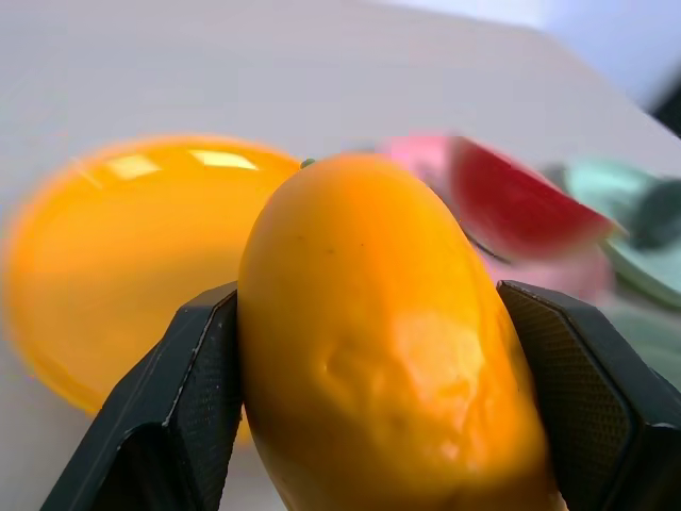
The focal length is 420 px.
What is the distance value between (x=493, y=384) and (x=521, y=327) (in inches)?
0.81

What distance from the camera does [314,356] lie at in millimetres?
67

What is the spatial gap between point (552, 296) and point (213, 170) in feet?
0.815

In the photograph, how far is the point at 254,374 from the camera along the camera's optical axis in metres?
0.075

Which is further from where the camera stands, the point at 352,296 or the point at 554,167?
the point at 554,167

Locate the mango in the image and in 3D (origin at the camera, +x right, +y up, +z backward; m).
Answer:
[383,340], at (0.007, -0.013, -0.064)

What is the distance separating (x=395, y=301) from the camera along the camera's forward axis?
0.066 meters

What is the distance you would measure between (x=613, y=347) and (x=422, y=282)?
0.103 feet

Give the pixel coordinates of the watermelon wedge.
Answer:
(520, 207)

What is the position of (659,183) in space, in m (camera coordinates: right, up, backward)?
(0.283, 0.066, -0.364)

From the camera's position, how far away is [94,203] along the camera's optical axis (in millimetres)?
240

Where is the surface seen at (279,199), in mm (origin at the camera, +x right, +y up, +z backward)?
(-13, 12, -88)

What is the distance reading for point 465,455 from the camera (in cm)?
6.1

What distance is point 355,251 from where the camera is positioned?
0.232ft

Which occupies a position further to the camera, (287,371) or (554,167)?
(554,167)

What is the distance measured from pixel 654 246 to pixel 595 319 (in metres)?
0.373

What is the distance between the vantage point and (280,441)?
0.234 feet

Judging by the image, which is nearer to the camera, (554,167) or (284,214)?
(284,214)

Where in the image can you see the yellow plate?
(117, 257)

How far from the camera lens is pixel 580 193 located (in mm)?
403
